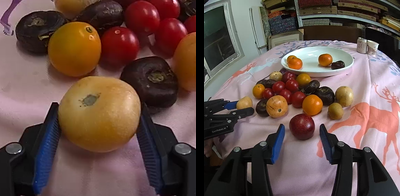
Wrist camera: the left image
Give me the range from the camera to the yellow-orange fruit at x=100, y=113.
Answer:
3.9 inches
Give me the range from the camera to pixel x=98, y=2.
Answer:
5.9 inches
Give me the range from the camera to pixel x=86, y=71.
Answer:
5.7 inches
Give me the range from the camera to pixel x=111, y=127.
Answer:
3.9 inches
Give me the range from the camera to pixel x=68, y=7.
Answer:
6.6 inches
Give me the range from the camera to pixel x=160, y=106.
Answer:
5.3 inches
